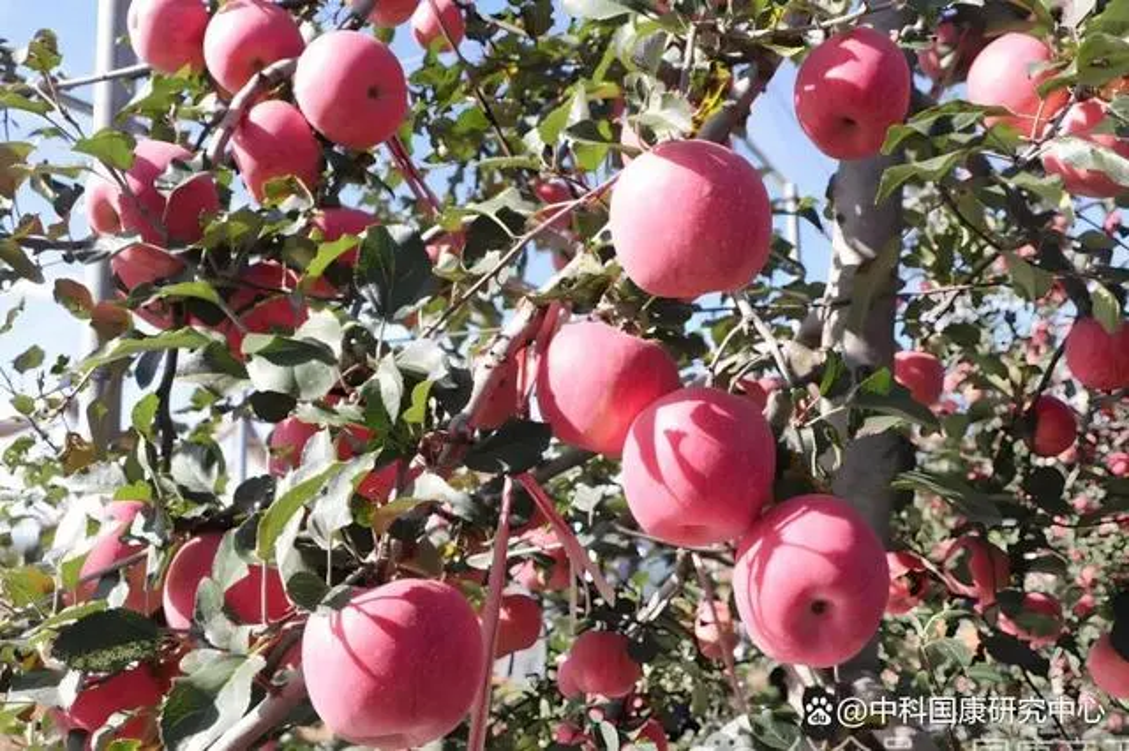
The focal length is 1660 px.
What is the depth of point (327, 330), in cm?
93.1
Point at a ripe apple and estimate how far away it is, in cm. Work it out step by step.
Pixel: (394, 663)
Edge pixels: (311, 695), (480, 632)
Size in the image = √((480 − 311)² + (695 − 632)²) = 180 px
Real size ≈ 9.4 cm
Distance = focal length × real size / size in the image = 1660 × 9.4 / 180 = 86.7 cm
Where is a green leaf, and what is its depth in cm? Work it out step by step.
Pixel: (149, 346)
Edge pixels: (80, 364), (205, 334)
Size in the image = √((205 − 80)² + (364 − 334)²) = 129 px
Real size ≈ 7.3 cm
Distance = focal length × real size / size in the image = 1660 × 7.3 / 129 = 93.9 cm
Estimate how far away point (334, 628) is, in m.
0.862
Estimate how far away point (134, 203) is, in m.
1.103
